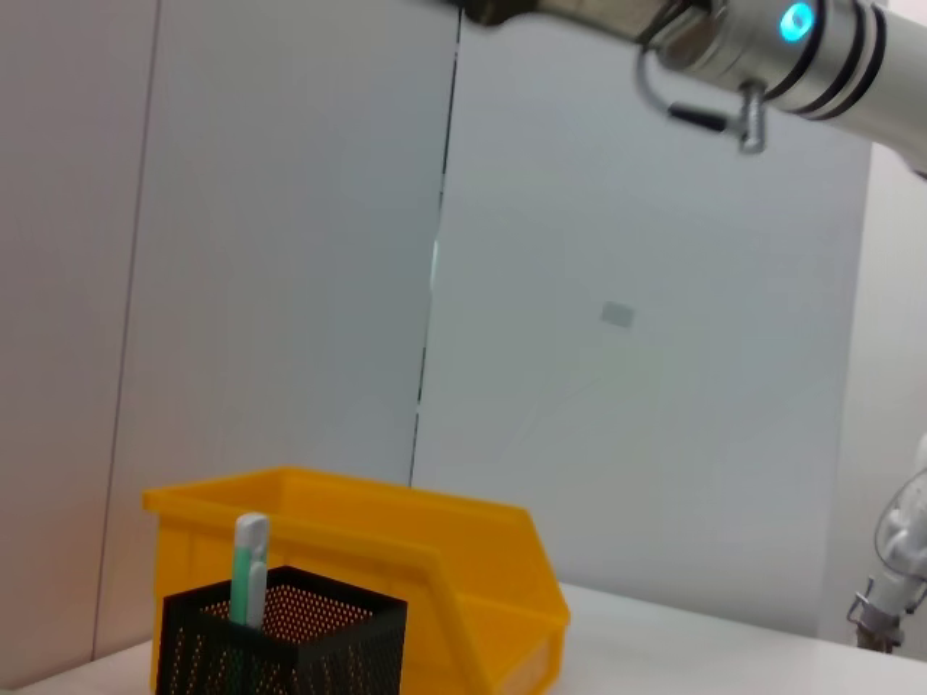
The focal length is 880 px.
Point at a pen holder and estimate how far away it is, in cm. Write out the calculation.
Pixel: (333, 636)
Edges: (162, 630), (404, 630)
Span in the image = 404 - 162 = 242 px
Physical span ≈ 9.6 cm
Distance from the camera = focal length * physical span / span in the image = 880 * 9.6 / 242 = 34.9 cm
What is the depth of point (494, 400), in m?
0.879
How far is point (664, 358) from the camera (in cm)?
82.0
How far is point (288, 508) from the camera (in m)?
0.603
